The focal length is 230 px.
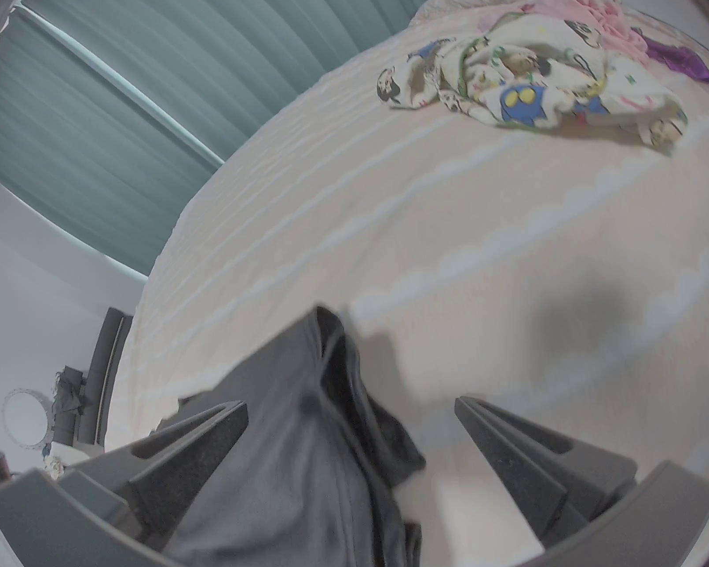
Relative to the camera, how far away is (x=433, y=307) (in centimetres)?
11.9

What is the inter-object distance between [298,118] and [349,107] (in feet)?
0.835

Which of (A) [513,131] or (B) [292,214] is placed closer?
(A) [513,131]

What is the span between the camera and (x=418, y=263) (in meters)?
0.136

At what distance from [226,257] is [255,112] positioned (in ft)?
4.154

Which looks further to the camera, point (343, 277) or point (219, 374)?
point (219, 374)

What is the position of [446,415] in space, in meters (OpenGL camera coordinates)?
(0.043, -0.060, -0.092)

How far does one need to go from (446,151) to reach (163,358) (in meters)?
0.489

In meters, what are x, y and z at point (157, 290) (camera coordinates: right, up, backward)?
(-0.609, -0.018, -0.561)

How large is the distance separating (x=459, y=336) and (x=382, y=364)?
0.141ft

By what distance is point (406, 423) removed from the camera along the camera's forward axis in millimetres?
98

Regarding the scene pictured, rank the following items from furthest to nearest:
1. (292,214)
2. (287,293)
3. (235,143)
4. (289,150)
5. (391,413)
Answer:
(235,143), (289,150), (292,214), (287,293), (391,413)

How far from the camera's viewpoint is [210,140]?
1.109 m

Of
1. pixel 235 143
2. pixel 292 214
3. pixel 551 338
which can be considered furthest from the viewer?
pixel 235 143

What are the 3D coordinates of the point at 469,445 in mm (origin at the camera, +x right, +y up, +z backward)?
(51, -70, -80)

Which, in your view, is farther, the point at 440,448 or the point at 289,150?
the point at 289,150

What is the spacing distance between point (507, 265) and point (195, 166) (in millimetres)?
1747

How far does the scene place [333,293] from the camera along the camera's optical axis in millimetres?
161

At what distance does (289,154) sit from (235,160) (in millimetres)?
570

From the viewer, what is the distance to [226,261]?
30.4 cm

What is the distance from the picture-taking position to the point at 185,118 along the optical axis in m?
0.949

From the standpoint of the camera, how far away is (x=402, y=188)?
0.174 m

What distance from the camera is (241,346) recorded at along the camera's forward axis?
0.193 meters
